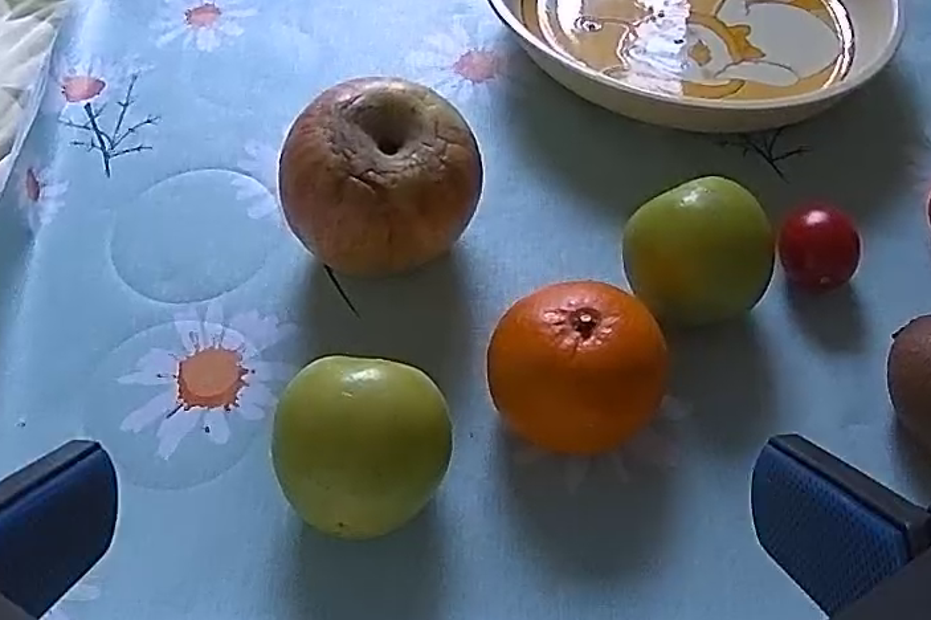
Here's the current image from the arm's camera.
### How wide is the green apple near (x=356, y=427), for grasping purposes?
Maybe 53 millimeters.

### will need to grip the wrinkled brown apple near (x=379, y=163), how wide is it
71 millimeters or so.

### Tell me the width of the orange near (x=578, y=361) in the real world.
The orange near (x=578, y=361): about 57 millimeters.

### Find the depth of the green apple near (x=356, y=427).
Maybe 281 millimeters.

